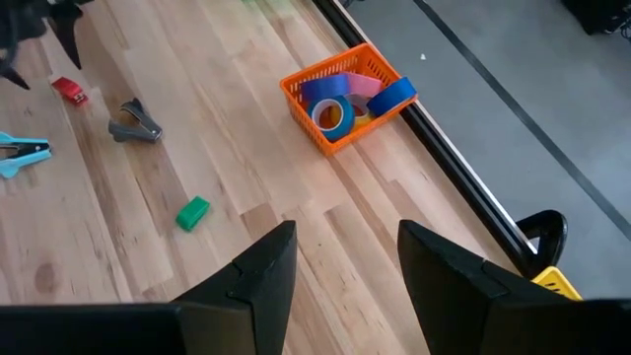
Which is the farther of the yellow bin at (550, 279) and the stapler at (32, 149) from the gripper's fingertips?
the stapler

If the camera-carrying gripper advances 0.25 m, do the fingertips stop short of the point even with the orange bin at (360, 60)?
yes

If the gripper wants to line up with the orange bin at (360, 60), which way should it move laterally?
right

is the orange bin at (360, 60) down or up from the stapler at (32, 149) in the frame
up

